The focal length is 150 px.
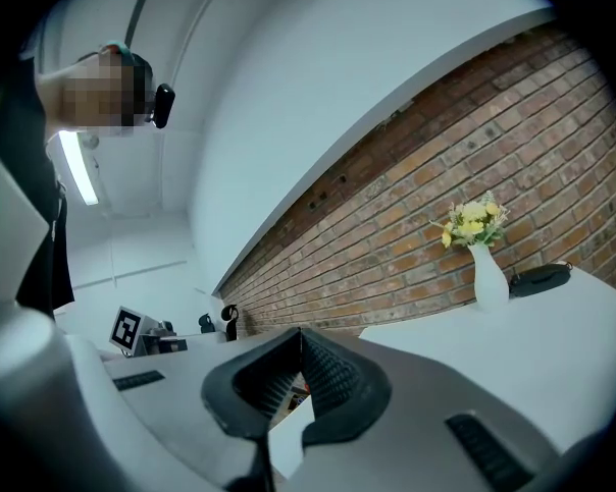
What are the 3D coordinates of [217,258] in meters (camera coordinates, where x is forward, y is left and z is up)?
(1.451, 0.929, -0.125)

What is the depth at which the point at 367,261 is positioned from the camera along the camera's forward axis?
23.08 inches

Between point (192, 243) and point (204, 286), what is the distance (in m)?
0.80

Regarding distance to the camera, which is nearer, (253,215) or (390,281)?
(390,281)

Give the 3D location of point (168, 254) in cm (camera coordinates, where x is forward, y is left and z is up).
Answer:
(204.3, 231.2, -13.1)

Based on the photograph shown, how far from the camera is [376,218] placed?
1.757 feet

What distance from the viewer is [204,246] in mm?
1782

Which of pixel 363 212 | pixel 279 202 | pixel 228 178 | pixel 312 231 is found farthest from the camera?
pixel 228 178

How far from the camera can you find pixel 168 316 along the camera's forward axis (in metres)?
1.68

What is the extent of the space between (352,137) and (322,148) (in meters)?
0.11

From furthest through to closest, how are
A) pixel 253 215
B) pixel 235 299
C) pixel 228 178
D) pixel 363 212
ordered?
1. pixel 235 299
2. pixel 228 178
3. pixel 253 215
4. pixel 363 212

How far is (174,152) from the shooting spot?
55.03 inches

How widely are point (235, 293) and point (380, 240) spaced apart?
1.72m

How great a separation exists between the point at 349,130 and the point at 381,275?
20.39 inches

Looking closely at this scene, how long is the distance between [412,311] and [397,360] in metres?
0.57

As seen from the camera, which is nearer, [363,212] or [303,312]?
[363,212]

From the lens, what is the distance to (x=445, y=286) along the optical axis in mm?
403

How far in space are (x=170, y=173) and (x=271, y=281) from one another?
7.170 ft

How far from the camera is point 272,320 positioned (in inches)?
46.37

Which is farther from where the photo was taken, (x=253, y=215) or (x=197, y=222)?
(x=197, y=222)

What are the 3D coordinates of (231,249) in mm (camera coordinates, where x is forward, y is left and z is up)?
(1148, 611, -24)

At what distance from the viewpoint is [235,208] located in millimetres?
984

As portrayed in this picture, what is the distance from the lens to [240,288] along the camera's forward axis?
1.53m
